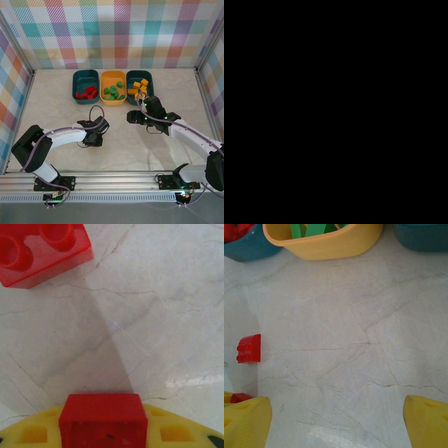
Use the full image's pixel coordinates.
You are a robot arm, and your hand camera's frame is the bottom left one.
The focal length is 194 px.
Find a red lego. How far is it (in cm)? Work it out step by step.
Pixel: (103, 423)
Edges: (59, 426), (147, 426)
Span in pixels = 147 - 59 = 88 px
Actual span ~ 3.0 cm
Depth = focal length * actual span / span in pixels = 194 * 3.0 / 88 = 6.6 cm
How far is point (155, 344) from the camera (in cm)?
8.6
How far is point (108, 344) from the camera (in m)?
0.086
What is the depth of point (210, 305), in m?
0.082
